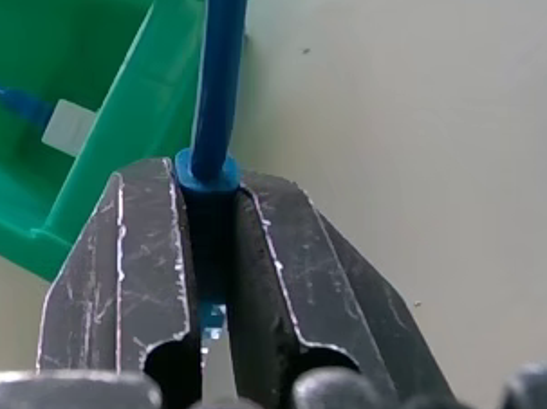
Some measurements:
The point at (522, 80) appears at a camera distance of 18.6 cm.
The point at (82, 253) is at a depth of 7.2 cm.
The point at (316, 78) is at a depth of 23.6 cm.
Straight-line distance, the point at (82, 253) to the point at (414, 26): 16.4 cm.
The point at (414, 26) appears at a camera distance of 21.3 cm.
